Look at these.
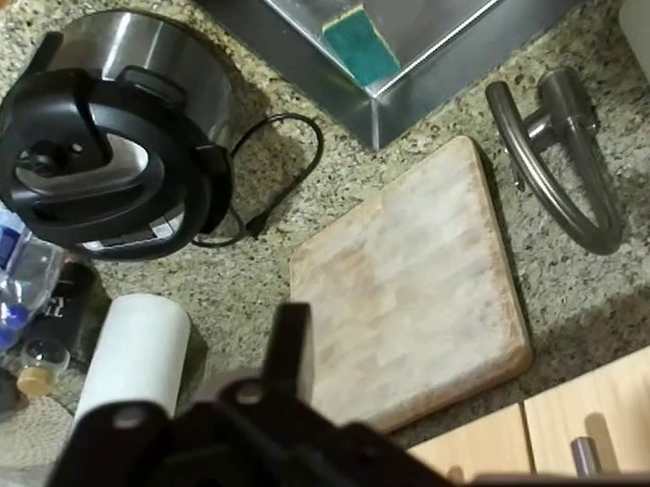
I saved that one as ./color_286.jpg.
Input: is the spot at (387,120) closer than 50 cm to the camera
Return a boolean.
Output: false
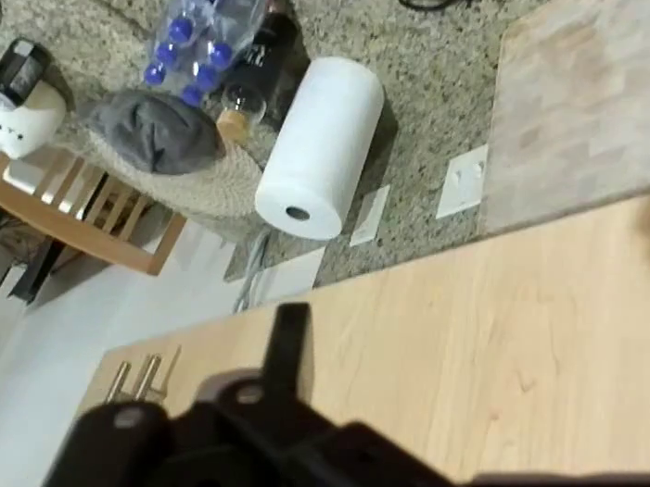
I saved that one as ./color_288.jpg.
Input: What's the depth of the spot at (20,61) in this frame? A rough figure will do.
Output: 122 cm
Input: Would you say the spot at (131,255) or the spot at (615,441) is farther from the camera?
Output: the spot at (131,255)
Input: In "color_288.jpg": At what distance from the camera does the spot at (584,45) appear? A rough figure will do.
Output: 86 cm
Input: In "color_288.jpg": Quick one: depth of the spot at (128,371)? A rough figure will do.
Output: 83 cm
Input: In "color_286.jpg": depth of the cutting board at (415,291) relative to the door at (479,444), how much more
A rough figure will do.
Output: 51 cm
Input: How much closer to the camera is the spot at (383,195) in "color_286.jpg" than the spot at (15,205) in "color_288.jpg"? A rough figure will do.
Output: 66 cm
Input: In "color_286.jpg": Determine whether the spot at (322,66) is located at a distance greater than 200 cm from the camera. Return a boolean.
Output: false
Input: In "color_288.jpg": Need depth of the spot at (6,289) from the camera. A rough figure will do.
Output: 364 cm
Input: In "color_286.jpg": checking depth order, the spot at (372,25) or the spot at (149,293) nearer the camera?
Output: the spot at (372,25)
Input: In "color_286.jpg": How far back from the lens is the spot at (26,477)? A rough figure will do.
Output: 156 cm
